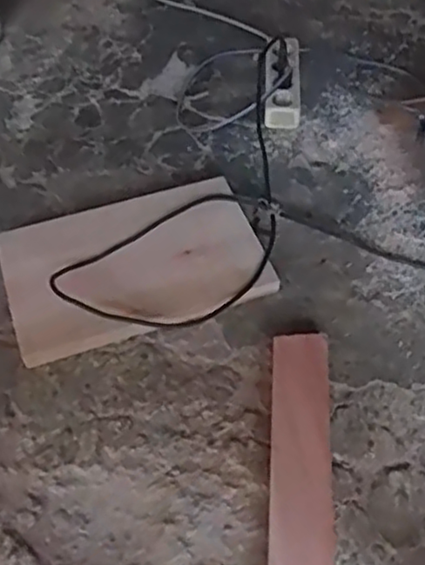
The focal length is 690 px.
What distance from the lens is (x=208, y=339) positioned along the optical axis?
86.7 cm

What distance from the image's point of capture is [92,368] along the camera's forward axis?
0.836m

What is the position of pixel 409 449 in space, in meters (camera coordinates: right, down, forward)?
(0.221, 0.187, 0.775)

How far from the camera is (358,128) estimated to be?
1.104 m

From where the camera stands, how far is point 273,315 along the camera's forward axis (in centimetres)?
88.5

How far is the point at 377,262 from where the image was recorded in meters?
0.928

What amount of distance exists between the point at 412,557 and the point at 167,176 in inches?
24.42

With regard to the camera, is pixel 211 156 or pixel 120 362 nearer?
pixel 120 362

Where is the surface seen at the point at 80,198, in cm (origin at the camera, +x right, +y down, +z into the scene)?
(-19.0, -12.1, 99.6)

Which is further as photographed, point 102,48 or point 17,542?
point 102,48

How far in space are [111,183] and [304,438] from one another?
1.599 feet

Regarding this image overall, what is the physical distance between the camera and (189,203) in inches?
37.72

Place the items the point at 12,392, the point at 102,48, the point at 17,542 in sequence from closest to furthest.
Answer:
1. the point at 17,542
2. the point at 12,392
3. the point at 102,48

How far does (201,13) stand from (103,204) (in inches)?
21.13

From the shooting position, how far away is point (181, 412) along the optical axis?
81.0 cm

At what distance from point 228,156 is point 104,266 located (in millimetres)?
302

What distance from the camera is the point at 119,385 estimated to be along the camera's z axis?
0.823 metres

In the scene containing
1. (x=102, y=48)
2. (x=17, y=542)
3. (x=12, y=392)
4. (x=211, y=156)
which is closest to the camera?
(x=17, y=542)

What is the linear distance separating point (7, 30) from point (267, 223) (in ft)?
2.251

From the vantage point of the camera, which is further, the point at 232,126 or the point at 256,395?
the point at 232,126

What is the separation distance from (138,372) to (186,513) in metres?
0.176

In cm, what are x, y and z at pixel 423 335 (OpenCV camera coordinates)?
(26.6, 6.6, 86.5)

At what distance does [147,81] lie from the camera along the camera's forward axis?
119.3cm
